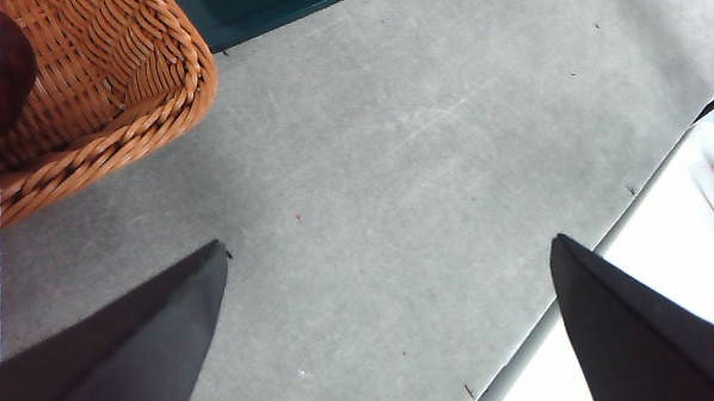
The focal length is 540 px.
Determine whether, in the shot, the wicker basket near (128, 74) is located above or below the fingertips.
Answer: Above
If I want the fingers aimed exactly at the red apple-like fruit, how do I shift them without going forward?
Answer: Left 15.4 centimeters; up 1.8 centimeters
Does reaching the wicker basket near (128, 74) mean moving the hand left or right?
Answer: Left
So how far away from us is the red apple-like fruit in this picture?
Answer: ~22.4 centimeters
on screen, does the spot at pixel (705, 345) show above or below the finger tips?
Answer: Below
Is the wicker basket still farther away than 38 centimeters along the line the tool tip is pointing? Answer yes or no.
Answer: No
